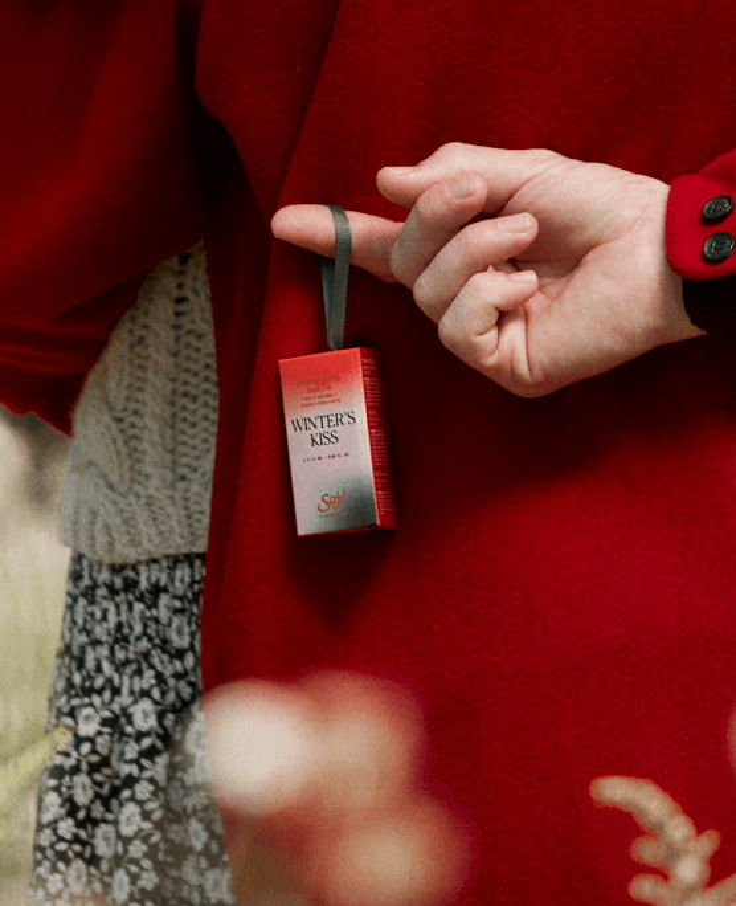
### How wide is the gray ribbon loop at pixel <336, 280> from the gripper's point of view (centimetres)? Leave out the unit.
1.1

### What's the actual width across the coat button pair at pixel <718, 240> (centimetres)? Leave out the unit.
1.3

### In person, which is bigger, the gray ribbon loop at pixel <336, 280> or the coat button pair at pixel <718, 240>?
gray ribbon loop

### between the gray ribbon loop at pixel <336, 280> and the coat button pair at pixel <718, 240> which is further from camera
gray ribbon loop

